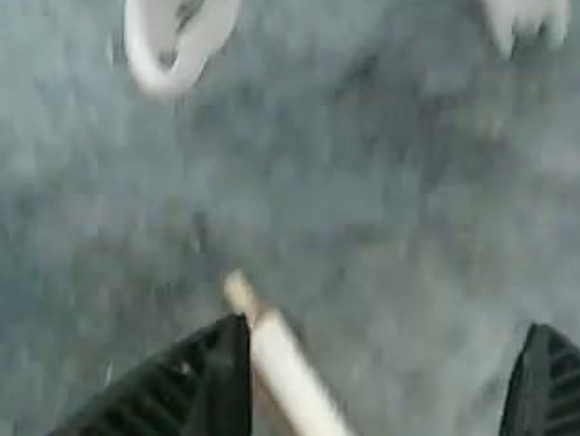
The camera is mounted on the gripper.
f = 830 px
The depth of the spot at (274, 361) is 20.2 cm.
The depth of the spot at (453, 318) is 21.3 cm.
The depth of the spot at (45, 340) is 20.0 cm.
The depth of the spot at (507, 355) is 21.2 cm.
